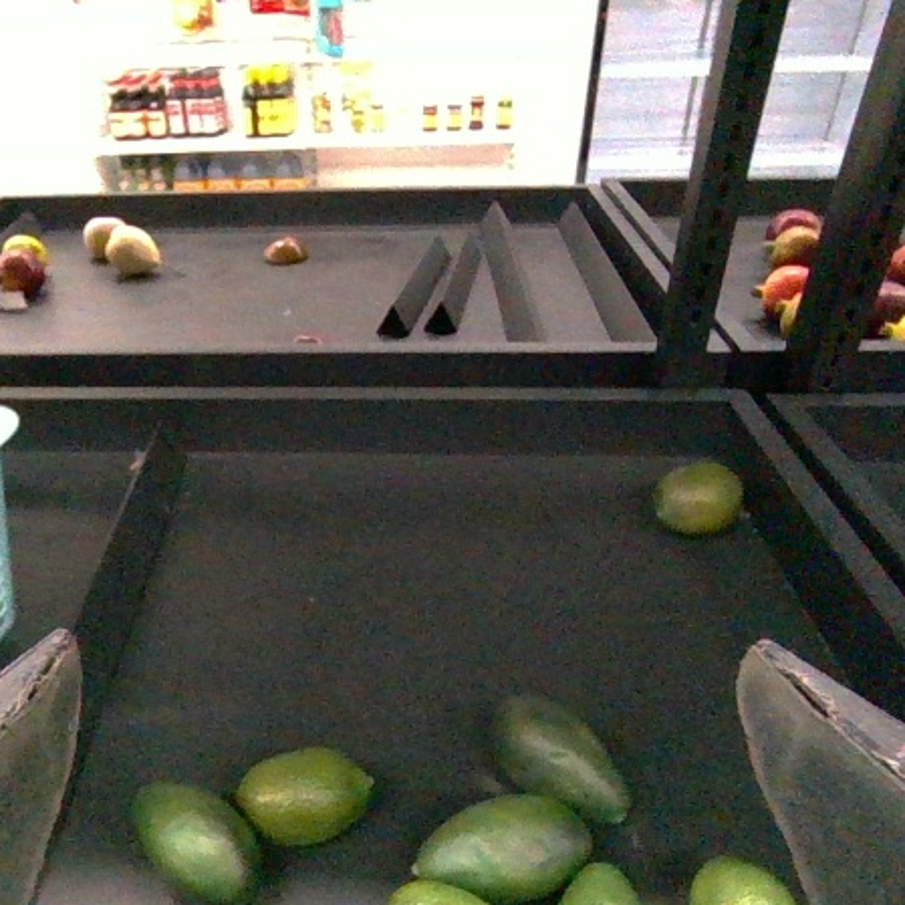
**Question:** What's the left-right and up-down distance between where the gripper is pointing and the lemon at (305, 797)?
A) left by 3 cm and down by 34 cm B) left by 3 cm and up by 34 cm C) right by 3 cm and down by 34 cm D) right by 3 cm and up by 34 cm
**Answer:** A)

**Question:** Is the gripper going to be short of the lemon at (305, 797) even after moving 35 cm in the direction it points?
A) No B) Yes
**Answer:** A)

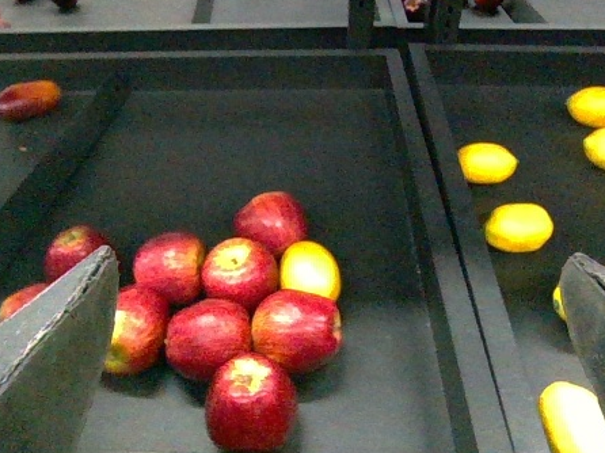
**Question:** What's the left-right and up-down distance between where the gripper is pointing and the red apple at (250, 410)?
A) right by 4 cm and down by 32 cm B) left by 4 cm and up by 32 cm C) right by 4 cm and up by 32 cm D) left by 4 cm and down by 32 cm
**Answer:** D)

**Question:** Is the gripper going to be short of the red apple at (250, 410) even after moving 8 cm in the direction it points?
A) No B) Yes
**Answer:** B)

